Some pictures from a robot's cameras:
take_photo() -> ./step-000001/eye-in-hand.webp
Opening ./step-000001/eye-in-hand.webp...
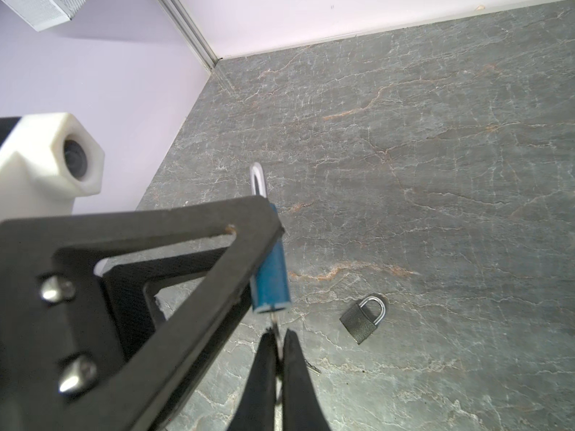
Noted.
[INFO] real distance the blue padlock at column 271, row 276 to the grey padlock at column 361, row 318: 23.7 centimeters.
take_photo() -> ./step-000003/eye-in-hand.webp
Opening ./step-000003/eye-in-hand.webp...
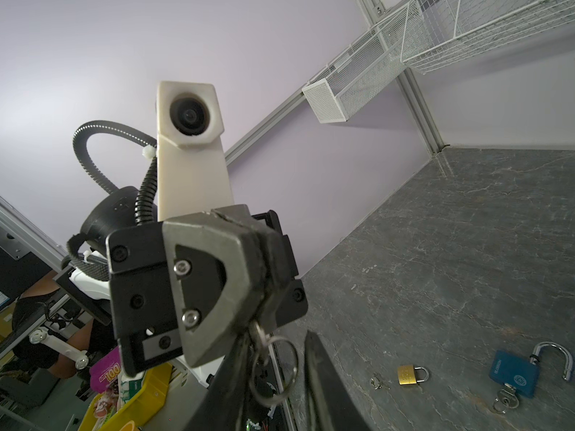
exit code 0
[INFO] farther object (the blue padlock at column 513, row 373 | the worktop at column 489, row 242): The worktop.
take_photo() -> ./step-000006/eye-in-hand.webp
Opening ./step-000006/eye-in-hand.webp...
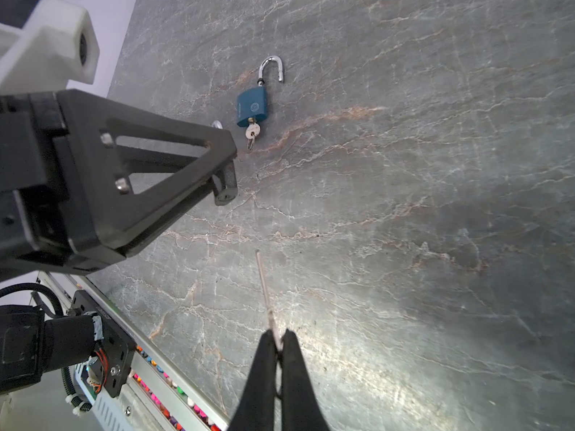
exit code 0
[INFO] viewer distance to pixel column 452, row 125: 18.6 centimeters.
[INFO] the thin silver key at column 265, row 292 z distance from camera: 23.6 centimeters.
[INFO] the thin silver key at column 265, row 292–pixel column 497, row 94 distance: 23.2 centimeters.
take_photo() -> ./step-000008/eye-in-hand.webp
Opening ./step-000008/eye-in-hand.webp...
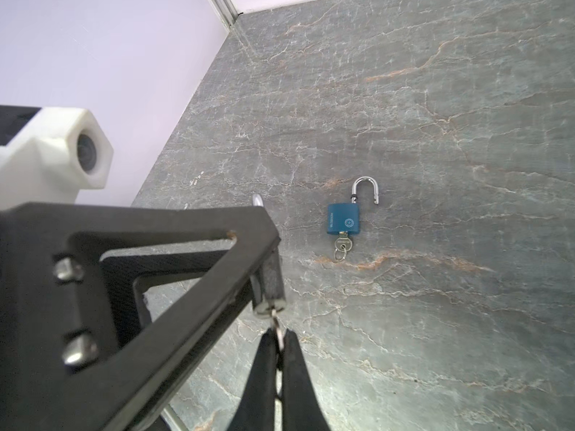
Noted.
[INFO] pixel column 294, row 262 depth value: 32.0 centimeters.
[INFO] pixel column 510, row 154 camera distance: 26.5 centimeters.
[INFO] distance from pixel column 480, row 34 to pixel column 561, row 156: 18.6 centimeters.
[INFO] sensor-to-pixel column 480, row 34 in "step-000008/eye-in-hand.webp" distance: 32.4 centimeters.
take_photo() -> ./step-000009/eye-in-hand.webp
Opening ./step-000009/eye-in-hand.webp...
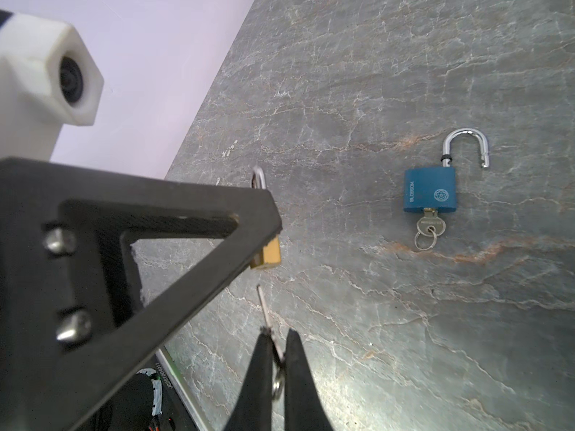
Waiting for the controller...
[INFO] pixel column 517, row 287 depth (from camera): 17.7 centimeters.
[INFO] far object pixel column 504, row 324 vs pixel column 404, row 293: Pixel column 404, row 293.
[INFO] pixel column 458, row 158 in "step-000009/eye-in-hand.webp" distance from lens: 21.9 centimeters.
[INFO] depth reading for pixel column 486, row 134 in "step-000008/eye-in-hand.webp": 28.0 centimeters.
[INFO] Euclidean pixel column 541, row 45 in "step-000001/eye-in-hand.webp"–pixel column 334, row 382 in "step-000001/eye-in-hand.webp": 48.6 centimeters.
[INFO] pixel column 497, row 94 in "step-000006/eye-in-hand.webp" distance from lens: 17.6 centimeters.
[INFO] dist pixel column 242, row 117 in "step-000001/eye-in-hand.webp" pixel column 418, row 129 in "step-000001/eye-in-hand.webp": 35.6 centimeters.
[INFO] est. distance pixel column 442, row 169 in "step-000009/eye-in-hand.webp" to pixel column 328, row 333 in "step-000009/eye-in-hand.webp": 16.8 centimeters.
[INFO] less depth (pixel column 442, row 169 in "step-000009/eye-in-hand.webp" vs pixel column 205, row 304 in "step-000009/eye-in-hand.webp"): Pixel column 205, row 304 in "step-000009/eye-in-hand.webp".
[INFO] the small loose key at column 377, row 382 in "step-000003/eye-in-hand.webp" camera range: 40.7 centimeters.
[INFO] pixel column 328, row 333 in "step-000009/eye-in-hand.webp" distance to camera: 23.3 centimeters.
